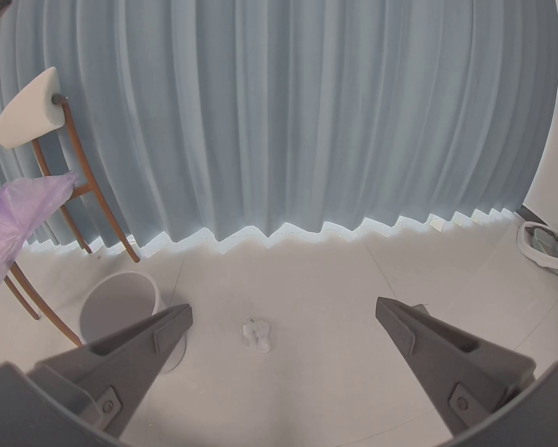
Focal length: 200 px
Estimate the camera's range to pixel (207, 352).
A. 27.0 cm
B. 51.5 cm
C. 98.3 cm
B
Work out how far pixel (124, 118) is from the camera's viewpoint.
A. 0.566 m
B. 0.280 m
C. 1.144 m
A
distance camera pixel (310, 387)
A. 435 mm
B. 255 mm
A
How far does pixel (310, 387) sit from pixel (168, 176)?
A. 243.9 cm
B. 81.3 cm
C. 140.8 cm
B
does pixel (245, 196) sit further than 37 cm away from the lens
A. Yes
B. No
A
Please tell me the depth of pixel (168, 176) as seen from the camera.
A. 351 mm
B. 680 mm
B
